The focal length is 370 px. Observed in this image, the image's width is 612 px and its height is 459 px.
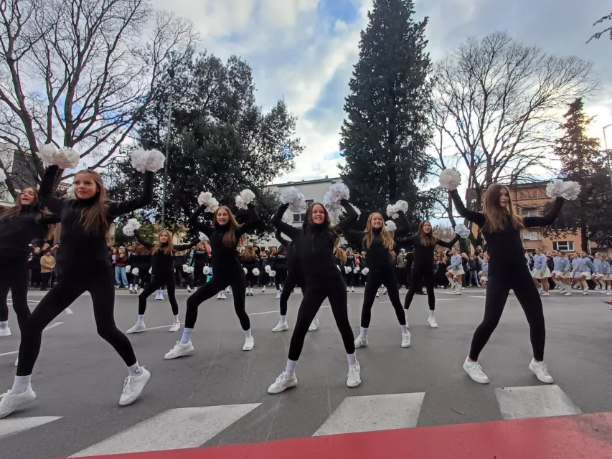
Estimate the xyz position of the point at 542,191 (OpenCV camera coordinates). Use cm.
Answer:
(2058, -334, 3170)

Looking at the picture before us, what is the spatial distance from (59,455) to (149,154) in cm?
236

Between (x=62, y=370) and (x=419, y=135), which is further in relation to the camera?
(x=419, y=135)

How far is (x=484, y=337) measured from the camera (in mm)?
3691

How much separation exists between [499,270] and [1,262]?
5643 mm

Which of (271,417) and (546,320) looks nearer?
(271,417)

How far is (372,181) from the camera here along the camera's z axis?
994 inches

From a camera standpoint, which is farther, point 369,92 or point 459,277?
point 369,92

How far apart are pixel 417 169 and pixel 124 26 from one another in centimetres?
1925

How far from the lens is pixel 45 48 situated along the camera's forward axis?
18.5 m

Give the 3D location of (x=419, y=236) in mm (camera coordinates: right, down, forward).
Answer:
(2036, 119, 6600)

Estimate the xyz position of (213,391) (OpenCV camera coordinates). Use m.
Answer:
(-0.86, 1.50, 3.48)

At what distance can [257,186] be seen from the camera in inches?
973

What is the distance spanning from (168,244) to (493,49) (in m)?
25.2

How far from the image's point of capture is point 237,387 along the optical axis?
3.57 metres

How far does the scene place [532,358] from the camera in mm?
4019

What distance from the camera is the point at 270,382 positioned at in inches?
146

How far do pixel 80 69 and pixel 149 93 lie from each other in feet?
11.0

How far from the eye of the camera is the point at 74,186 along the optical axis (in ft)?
11.3

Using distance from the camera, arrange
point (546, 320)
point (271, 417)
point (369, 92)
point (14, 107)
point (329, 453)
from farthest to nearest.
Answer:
point (369, 92), point (14, 107), point (546, 320), point (271, 417), point (329, 453)

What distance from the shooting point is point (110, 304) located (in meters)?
3.39

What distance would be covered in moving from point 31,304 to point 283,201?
9.06 m

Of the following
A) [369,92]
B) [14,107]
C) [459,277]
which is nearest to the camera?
[459,277]
